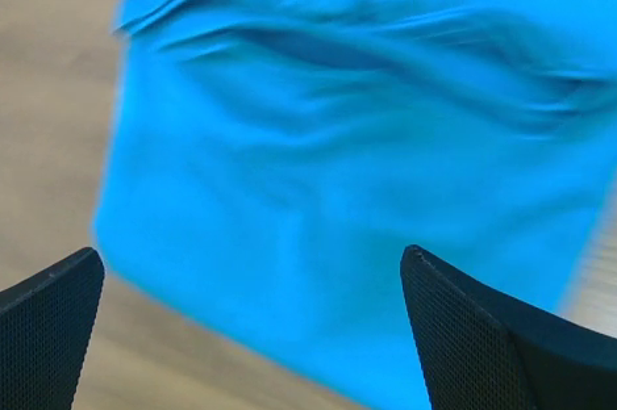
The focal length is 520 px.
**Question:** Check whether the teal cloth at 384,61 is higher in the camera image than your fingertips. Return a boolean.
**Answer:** True

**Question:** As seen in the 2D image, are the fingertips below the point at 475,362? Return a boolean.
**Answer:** False

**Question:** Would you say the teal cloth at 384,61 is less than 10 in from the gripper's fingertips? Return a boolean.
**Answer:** True

